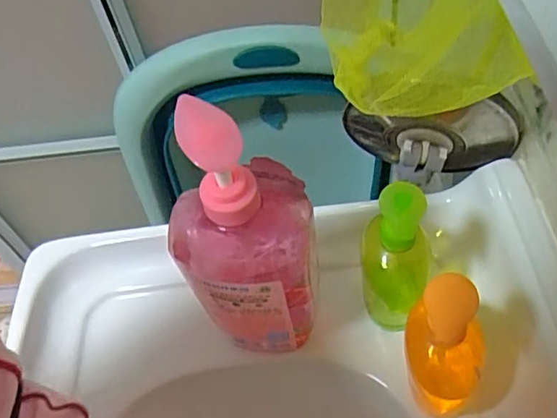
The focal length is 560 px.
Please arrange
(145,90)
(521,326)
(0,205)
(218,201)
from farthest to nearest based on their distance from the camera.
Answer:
(0,205)
(145,90)
(521,326)
(218,201)

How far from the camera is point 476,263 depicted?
495 mm

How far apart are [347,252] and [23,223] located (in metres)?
0.796

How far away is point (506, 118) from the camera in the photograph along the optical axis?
1.531 ft

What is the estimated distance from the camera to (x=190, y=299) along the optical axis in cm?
54.7

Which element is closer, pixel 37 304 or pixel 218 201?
pixel 218 201

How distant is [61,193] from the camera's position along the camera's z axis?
104.2 centimetres

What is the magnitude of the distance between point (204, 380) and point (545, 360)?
0.954 feet

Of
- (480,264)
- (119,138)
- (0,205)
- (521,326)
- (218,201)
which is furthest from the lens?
(0,205)

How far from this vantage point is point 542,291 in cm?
43.4

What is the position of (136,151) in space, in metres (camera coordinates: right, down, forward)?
(-0.236, -0.096, 0.944)

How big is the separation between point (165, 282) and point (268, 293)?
199 mm

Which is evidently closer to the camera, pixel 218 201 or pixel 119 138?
pixel 218 201

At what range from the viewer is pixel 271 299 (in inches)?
15.55

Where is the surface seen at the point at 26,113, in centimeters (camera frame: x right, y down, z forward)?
(-41.1, -15.5, 93.6)

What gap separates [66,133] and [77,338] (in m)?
0.500

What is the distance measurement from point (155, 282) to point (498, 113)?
356mm

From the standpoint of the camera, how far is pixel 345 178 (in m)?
1.019

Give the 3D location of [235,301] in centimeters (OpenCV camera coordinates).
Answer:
(-3.1, 6.7, 40.7)

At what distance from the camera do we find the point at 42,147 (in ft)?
3.186

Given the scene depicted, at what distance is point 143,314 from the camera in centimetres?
55.3

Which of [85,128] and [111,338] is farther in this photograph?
[85,128]

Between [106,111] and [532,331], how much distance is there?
717 millimetres
